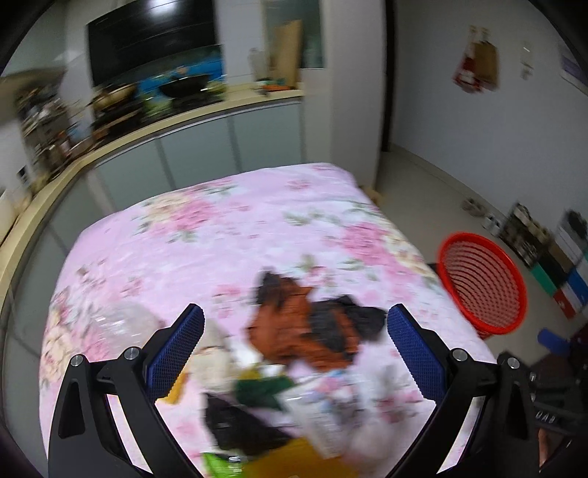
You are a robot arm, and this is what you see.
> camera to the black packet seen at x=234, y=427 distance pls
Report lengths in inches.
5.1 inches
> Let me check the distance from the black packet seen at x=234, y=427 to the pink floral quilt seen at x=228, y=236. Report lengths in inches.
10.5 inches
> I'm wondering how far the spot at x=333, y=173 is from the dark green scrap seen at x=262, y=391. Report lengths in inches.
16.8 inches
